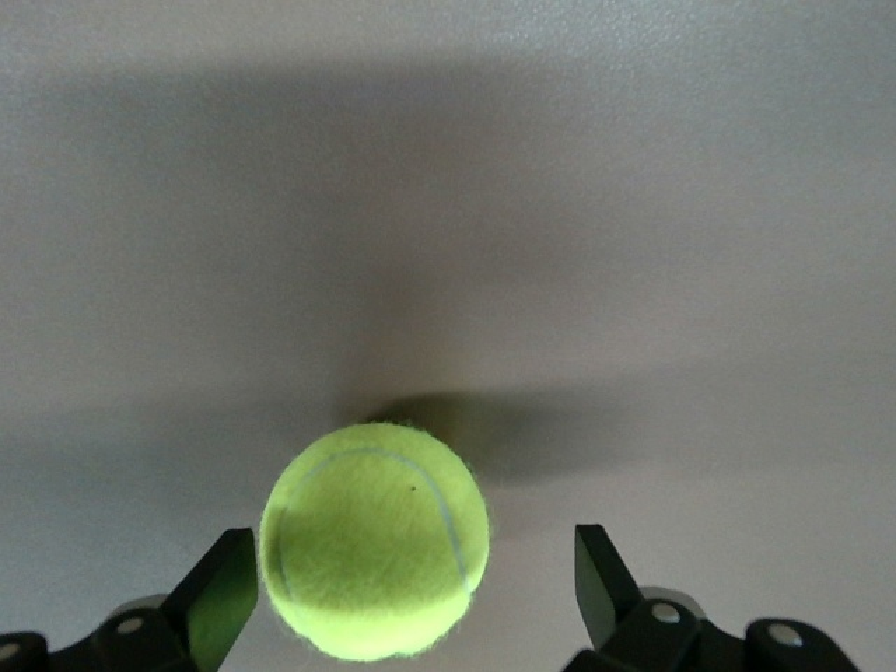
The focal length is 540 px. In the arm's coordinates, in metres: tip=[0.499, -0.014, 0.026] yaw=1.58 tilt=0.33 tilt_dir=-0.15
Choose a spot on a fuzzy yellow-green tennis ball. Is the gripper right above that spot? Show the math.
Fuzzy yellow-green tennis ball: at (374, 521)
Going straight down, the gripper lands at: (415, 535)
Error right in the picture ≈ -0.009 m
Error up in the picture ≈ 0.021 m
Picture right, in the arm's axes = (cos(yaw), sin(yaw)) = (cos(1.58), sin(1.58)) = (-0.009, 1.000)
Picture up, in the arm's axes = (-sin(yaw), cos(yaw)) = (-1.000, -0.009)
Move = error right × picture right + error up × picture up = -0.009 × (-0.009, 1.000) + 0.021 × (-1.000, -0.009) = (-0.021, -0.009) m
Target = tip + move = (0.499, -0.014) + (-0.021, -0.009) = (0.478, -0.023) m
Length of the move = √((-0.021)² + (-0.009)²) = 0.023 m
Lined up (within 0.02 m)? 0.023 ≥ 0.02, so no
